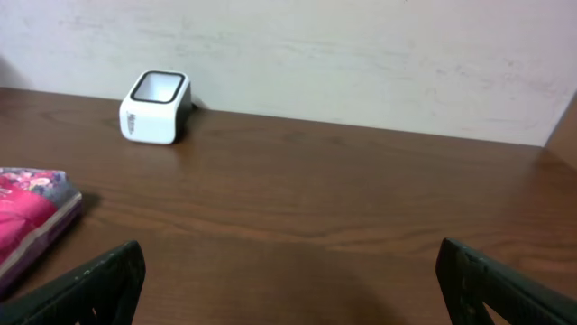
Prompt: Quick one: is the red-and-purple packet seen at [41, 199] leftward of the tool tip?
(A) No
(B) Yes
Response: (B) Yes

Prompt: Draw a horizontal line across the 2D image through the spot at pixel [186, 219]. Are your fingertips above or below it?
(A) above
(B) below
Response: (B) below

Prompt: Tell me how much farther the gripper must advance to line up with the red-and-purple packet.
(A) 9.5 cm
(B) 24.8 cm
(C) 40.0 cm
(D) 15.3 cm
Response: (D) 15.3 cm

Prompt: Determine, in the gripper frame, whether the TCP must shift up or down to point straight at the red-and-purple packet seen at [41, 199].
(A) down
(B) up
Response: (A) down

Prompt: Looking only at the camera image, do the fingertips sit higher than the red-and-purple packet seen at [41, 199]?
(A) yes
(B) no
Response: (B) no

